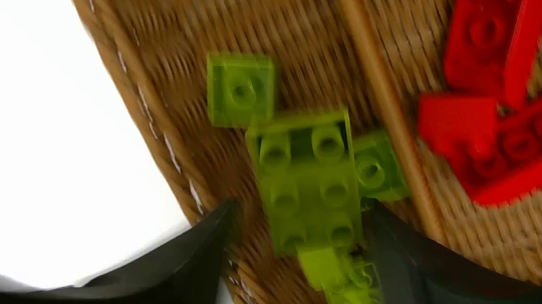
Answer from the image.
Which side of the red lego at x=502, y=7 do I put my fingers on to slide it farther from the gripper, right or left, in the camera view?
Answer:
Left
Which sits closer to the frame's right border: the red lego at x=502, y=7 or the yellow-green lego at x=301, y=153?
Answer:
The red lego
In top-left-origin pixel coordinates, is the y of the red lego at x=502, y=7 minus the y of the yellow-green lego at x=301, y=153 negative or positive?
Answer:
Negative
